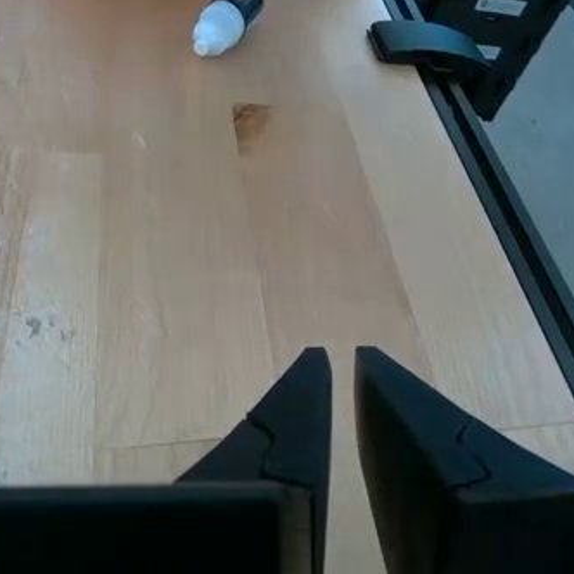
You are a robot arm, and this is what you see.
Which way to the bottle from the tool tip, left or right?
Answer:
Left.
If the end effector travels 330 mm straight along where it's pointed, does it stop short of the bottle?
Answer:
No.
